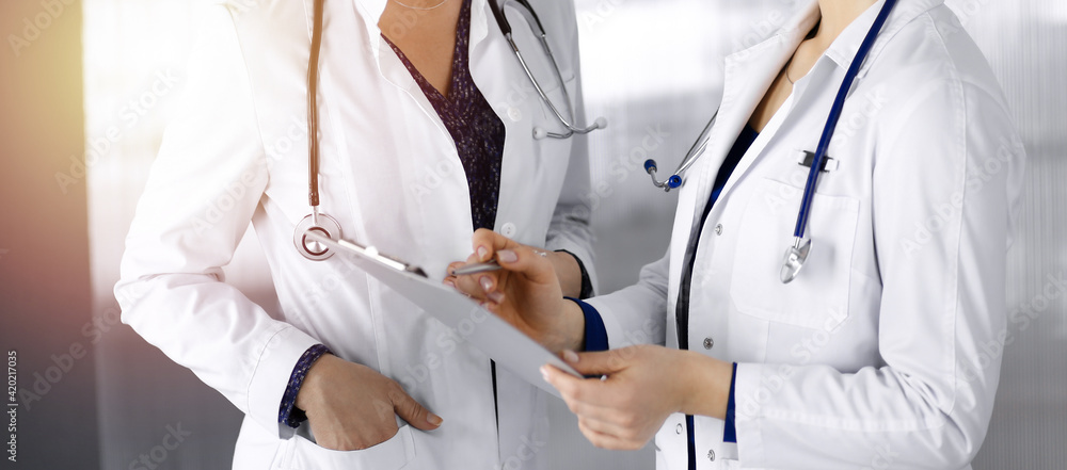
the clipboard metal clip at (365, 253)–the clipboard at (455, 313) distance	10 cm.
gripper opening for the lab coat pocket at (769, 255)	11 cm.
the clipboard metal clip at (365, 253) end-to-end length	12 cm.
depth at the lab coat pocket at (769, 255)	89 cm.
